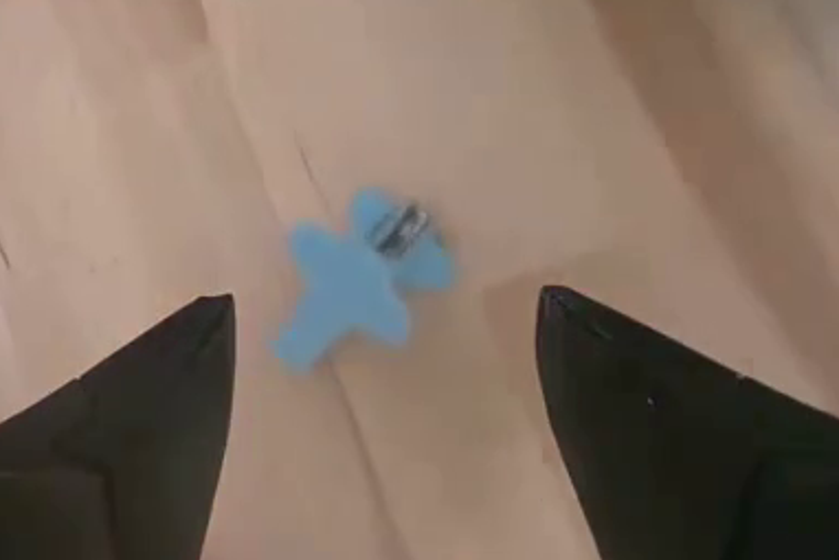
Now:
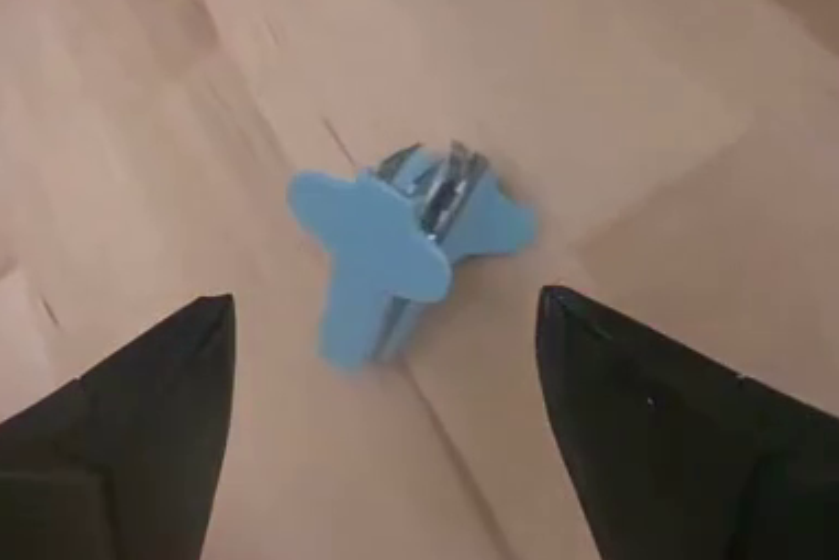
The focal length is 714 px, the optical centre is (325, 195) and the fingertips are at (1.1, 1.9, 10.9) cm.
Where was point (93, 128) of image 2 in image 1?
[67, 87]
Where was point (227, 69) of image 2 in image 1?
[213, 67]
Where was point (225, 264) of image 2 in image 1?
[192, 252]
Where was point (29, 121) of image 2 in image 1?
out of view
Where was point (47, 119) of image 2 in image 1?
[16, 64]
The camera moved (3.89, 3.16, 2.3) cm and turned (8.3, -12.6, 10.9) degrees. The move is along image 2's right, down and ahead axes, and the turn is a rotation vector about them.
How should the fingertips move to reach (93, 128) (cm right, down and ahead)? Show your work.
Same point in image 1: (67, 87)
Lens distortion: small
With the camera's turn undone = (67, 87) rotated by (-8.3, 12.6, -10.9) degrees = (229, 227)
Disparity in x = 229 − 93 = 136 px
Pixels from centre = 229 − 325 = -96 px
Depth = (focal length × move right − pixels from centre × move ahead) ÷ disparity = (714 × 3.89 − (-96) × 2.3) ÷ 136 = (2777.46 − (-220.8)) ÷ 136 = 2998.26 ÷ 136 = 22.0 cm
Right of the camera = (x − centre x) × depth ÷ focal length = (93 − 325) × 22.0 ÷ 714 = -7.1 cm
Down from the camera = (y − centre y) × depth ÷ focal length = (128 − 195) × 22.0 ÷ 714 = -2.1 cm
From the fingertips = (right, down, depth) − fingertips = (-7.1, -2.1, 22.0) − (1.1, 1.9, 10.9) = (-8.2, -4.0, 11.1) cm
Between the fingers? no
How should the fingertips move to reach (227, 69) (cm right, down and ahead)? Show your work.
Same point in image 1: (213, 67)
Lens distortion: small
With the camera's turn undone = (213, 67) rotated by (-8.3, 12.6, -10.9) degrees = (359, 181)
Disparity in x = 359 − 227 = 132 px
Pixels from centre = 359 − 325 = 34 px
Depth = (focal length × move right − pixels from centre × move ahead) ÷ disparity = (714 × 3.89 − 34 × 2.3) ÷ 132 = (2777.46 − 78.2) ÷ 132 = 2699.26 ÷ 132 = 20.4 cm
Right of the camera = (x − centre x) × depth ÷ focal length = (227 − 325) × 20.4 ÷ 714 = -2.8 cm
Down from the camera = (y − centre y) × depth ÷ focal length = (69 − 195) × 20.4 ÷ 714 = -3.6 cm
From the fingertips = (right, down, depth) − fingertips = (-2.8, -3.6, 20.4) − (1.1, 1.9, 10.9) = (-3.9, -5.5, 9.5) cm
Between the fingers? no
